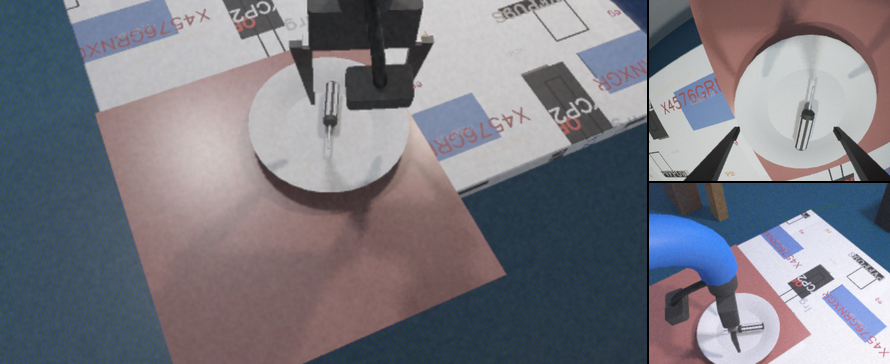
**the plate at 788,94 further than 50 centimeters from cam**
No.

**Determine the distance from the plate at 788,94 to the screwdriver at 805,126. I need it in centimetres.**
5.4

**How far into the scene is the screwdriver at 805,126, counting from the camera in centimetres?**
21.0

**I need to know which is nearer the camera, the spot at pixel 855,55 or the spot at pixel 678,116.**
spot at pixel 855,55

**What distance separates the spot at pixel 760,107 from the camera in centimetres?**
22.5

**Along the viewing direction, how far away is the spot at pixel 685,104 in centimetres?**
24.7

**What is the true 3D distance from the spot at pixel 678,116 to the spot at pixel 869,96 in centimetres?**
33.4

